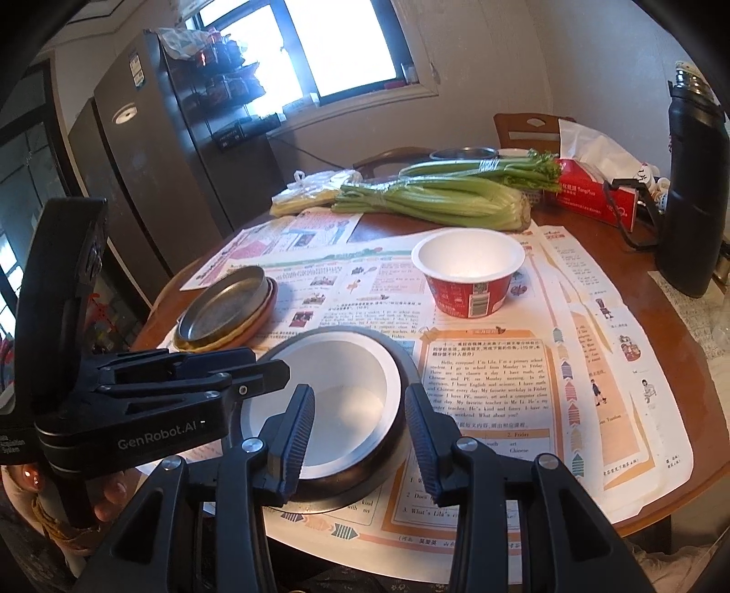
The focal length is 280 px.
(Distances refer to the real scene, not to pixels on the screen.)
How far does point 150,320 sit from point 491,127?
1.562m

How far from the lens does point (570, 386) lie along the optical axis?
6.59 inches

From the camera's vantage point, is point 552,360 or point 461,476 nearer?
point 461,476

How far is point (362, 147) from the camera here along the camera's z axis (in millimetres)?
1263

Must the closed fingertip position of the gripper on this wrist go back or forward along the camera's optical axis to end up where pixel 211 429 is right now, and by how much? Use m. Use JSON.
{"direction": "back", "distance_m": 0.038}

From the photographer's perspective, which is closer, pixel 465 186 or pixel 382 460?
pixel 382 460

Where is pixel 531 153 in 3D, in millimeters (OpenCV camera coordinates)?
(258, -252, 314)

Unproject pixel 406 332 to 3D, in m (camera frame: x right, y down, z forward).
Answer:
(0.041, 0.012, 0.258)

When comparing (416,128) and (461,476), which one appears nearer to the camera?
(461,476)

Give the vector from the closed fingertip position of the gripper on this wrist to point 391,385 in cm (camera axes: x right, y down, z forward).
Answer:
(1.6, 0.2, 3.2)

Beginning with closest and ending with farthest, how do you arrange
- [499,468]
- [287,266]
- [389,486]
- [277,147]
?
[499,468] → [389,486] → [287,266] → [277,147]

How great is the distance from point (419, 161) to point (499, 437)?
1.389m

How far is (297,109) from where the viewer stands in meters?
1.146

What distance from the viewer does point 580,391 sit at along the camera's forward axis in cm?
16.1

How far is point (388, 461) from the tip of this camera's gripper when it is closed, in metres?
0.041

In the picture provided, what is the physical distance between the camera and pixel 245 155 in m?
1.076

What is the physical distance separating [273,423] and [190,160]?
3.665ft

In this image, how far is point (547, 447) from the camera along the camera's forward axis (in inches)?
5.67

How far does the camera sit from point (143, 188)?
2.784 ft

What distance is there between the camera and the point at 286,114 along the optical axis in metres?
1.167

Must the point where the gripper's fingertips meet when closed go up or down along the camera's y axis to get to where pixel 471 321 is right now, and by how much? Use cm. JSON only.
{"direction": "up", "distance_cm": 3.5}

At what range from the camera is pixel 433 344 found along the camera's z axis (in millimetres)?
240

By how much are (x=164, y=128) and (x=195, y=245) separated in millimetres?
541

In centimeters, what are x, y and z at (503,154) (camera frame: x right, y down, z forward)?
(32.6, -38.0, 50.5)

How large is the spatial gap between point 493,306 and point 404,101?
52.67 inches

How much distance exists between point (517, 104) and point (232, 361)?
158.1 centimetres

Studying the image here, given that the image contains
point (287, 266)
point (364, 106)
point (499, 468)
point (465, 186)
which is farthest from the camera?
point (364, 106)
